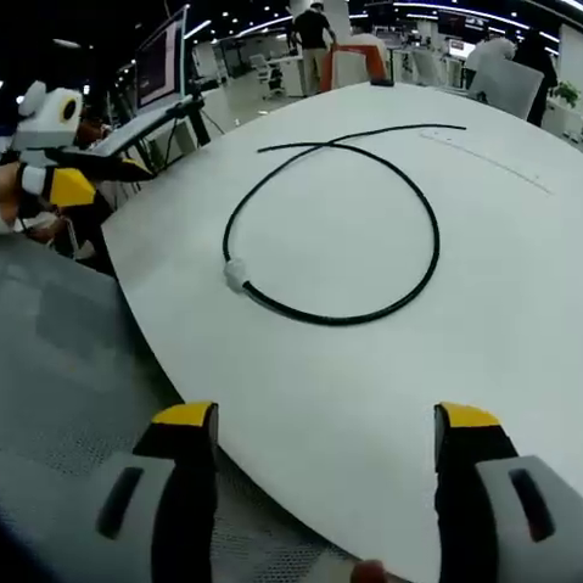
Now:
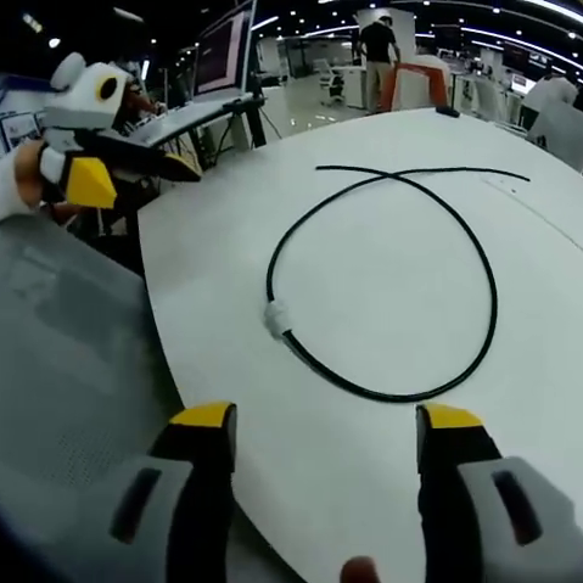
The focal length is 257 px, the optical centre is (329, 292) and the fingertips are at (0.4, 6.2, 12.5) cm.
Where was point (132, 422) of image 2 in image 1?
[129, 413]
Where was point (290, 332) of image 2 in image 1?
[249, 283]
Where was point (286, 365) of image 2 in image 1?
[248, 313]
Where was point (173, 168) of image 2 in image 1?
[130, 173]
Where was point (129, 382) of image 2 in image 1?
[123, 381]
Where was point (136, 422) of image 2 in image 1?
[134, 412]
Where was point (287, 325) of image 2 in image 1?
[245, 277]
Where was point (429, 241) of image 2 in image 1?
[368, 192]
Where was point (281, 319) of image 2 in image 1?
[240, 273]
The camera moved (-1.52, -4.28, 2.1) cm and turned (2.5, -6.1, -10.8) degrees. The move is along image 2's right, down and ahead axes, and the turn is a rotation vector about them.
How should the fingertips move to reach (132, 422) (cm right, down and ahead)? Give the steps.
Match in image 1: (129, 413)
Lens distortion: too large to triangulate
Depth ≈ 16.0 cm
Right of the camera ≈ -18.1 cm
Down from the camera ≈ 11.9 cm
Offset = (right, down, depth) − fingertips = (-18.1, 11.9, 16.0) − (0.4, 6.2, 12.5) = (-18.5, 5.7, 3.5) cm
Is that point where the fingertips would close? no
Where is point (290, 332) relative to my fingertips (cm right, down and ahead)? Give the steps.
Match in image 1: (249, 283)
Lens distortion: small
With the camera's turn undone = (249, 283) rotated by (-2.5, 6.1, 10.8) degrees = (280, 282)
Shift in y = 282 − 332 = -50 px
Pixels from centre = 282 − 292 = -10 px
Depth = (focal length × move down − pixels from centre × move ahead) ÷ shift = (257 × (-4.28) − (-10) × 2.1) ÷ (-50) = (-1099.96 − (-21)) ÷ (-50) = -1078.96 ÷ (-50) = 21.6 cm
Right of the camera = (x − centre x) × depth ÷ focal length = (290 − 329) × 21.6 ÷ 257 = -3.3 cm
Down from the camera = (y − centre y) × depth ÷ focal length = (332 − 292) × 21.6 ÷ 257 = 3.4 cm
Offset = (right, down, depth) − fingertips = (-3.3, 3.4, 21.6) − (0.4, 6.2, 12.5) = (-3.7, -2.8, 9.1) cm
Is that point where the fingertips would close? no
